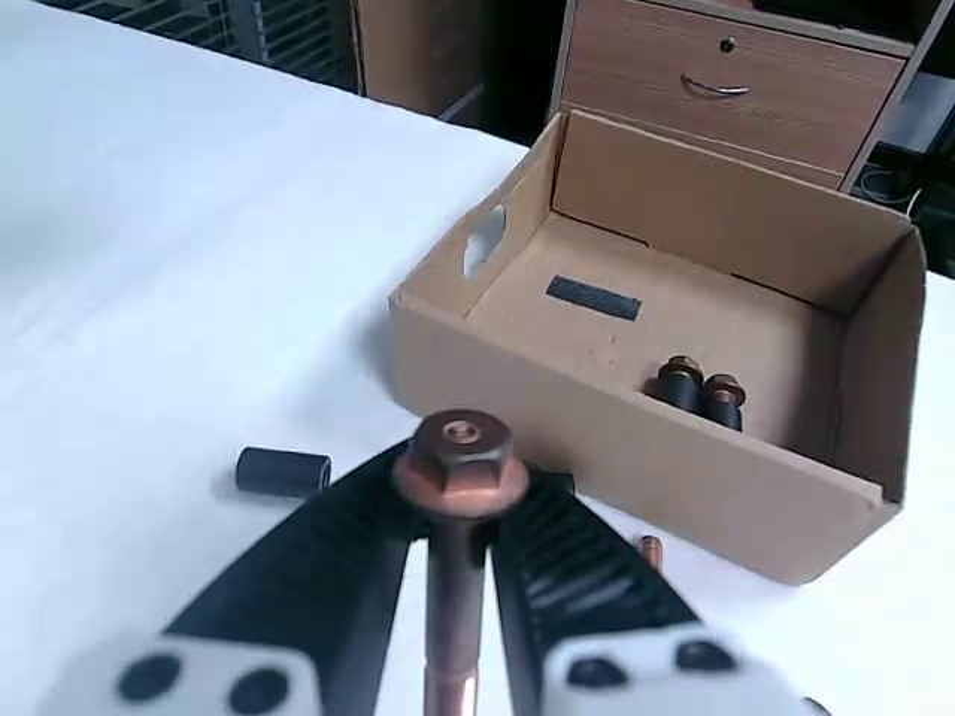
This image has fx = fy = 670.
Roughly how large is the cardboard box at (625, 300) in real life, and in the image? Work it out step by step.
Actual span ≈ 19.6 cm
Edges: (458, 223), (908, 430)
Apparent span = sqrt((908 - 458)^2 + (430 - 223)^2) = 495 px
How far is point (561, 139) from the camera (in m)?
0.381
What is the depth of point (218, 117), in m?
0.477
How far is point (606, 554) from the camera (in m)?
0.101
